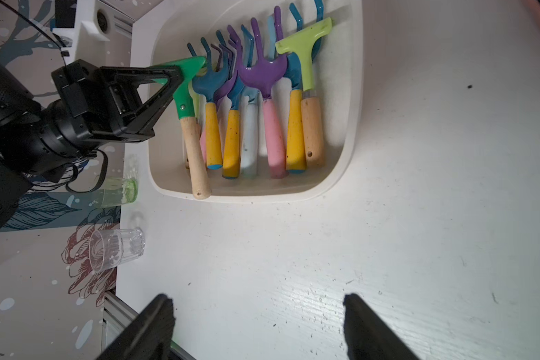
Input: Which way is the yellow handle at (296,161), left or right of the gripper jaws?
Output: right
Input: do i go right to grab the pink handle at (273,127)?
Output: yes
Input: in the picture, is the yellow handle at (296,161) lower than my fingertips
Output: no
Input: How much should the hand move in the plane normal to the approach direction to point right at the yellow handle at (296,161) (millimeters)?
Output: right by 51 millimeters; down by 32 millimeters
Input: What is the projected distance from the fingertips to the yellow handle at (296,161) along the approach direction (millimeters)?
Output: 208 millimeters
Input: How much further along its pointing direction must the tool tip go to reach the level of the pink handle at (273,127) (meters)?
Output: 0.246 meters
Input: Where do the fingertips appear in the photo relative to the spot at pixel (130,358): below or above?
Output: above
